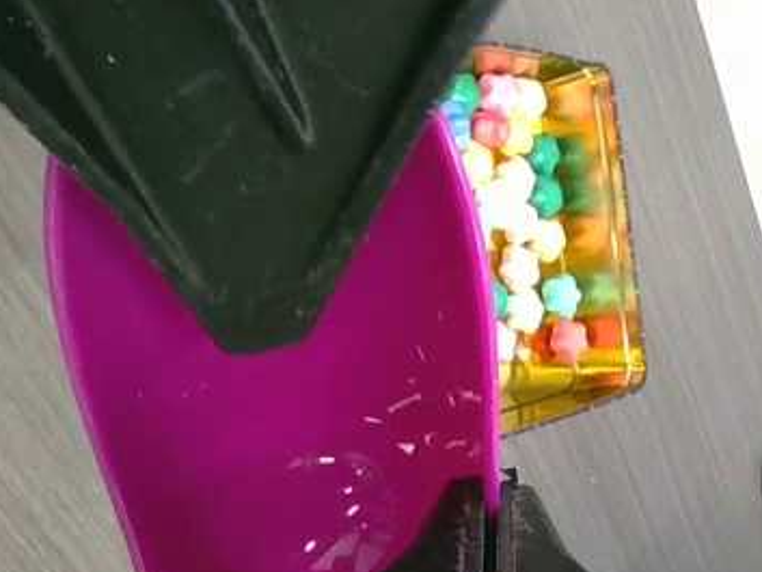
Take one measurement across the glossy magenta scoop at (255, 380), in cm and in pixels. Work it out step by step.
True size ≈ 6.2 cm
Edges: (78, 401), (492, 353)
Size in the image = √((492 − 78)² + (401 − 353)²) = 417 px
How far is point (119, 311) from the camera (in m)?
0.12
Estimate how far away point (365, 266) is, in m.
0.13
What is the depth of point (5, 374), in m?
0.28
